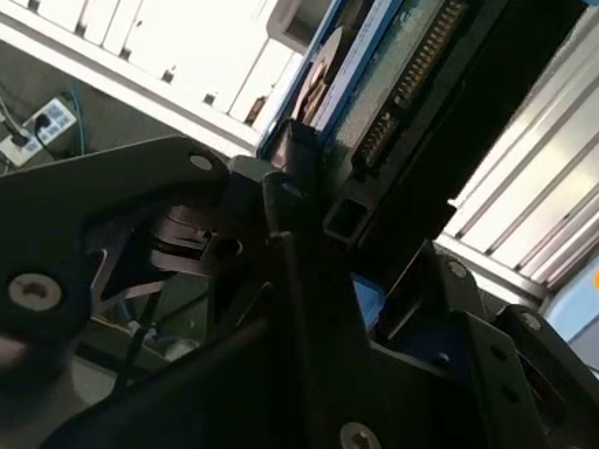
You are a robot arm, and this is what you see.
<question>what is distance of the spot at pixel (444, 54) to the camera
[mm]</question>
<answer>About 109 millimetres</answer>
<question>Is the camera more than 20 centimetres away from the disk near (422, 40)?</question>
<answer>No</answer>
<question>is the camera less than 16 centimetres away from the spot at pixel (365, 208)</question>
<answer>Yes</answer>
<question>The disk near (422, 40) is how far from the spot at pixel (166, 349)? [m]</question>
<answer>About 1.811 metres</answer>
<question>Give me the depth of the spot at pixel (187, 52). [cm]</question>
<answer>About 46.2 centimetres</answer>
